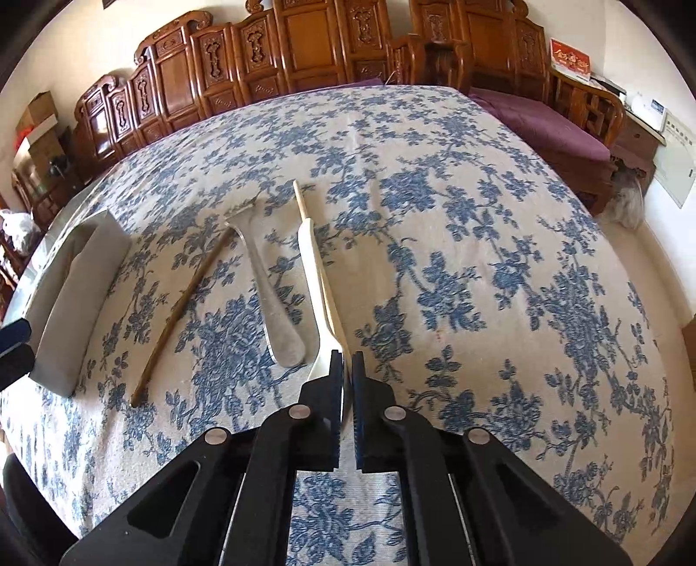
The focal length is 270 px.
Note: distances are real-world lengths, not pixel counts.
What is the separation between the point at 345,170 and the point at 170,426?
0.26 m

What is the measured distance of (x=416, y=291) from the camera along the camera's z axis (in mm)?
158

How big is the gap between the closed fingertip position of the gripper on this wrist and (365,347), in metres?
0.02

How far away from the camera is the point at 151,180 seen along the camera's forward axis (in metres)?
0.34

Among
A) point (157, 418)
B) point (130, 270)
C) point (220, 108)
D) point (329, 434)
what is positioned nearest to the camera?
point (329, 434)

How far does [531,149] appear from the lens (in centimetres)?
25.9

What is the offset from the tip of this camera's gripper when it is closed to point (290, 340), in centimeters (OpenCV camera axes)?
(-3.3, -1.0, 1.9)

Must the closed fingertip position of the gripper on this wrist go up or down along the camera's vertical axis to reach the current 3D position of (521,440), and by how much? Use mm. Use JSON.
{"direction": "down", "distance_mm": 38}

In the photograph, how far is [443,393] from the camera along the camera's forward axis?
12.2cm

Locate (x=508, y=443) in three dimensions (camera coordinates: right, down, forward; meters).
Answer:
(0.081, 0.074, 0.100)

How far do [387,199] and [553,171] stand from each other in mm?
229

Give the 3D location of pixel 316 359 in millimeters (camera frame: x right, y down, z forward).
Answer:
(-16, 35, 138)

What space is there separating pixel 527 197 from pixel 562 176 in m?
0.72

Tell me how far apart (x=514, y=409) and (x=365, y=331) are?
0.307 feet

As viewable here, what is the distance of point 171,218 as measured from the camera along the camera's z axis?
9.83 inches

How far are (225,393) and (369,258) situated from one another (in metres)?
0.12

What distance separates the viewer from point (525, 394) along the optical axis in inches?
4.43

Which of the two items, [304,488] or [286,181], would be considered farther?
[286,181]

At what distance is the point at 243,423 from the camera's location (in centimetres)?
12.4

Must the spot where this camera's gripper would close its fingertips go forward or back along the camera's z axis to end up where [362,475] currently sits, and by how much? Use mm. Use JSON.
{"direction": "back", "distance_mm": 25}

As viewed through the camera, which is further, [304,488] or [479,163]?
[479,163]

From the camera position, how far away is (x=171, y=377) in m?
0.14

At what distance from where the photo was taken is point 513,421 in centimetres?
10.6

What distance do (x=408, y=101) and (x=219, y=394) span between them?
503mm

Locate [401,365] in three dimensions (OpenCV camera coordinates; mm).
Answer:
(28, 37, 133)

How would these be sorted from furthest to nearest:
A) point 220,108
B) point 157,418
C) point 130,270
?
point 220,108 → point 130,270 → point 157,418

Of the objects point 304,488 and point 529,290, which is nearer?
point 304,488
